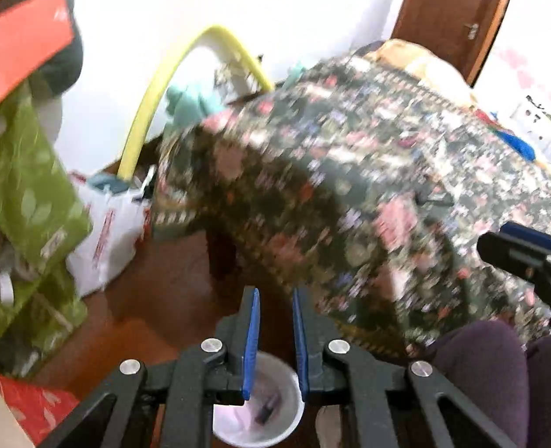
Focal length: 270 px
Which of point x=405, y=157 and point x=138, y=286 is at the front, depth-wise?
point x=405, y=157
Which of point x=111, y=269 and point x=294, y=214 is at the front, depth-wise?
point x=294, y=214
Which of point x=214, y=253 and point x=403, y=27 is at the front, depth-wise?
point x=214, y=253
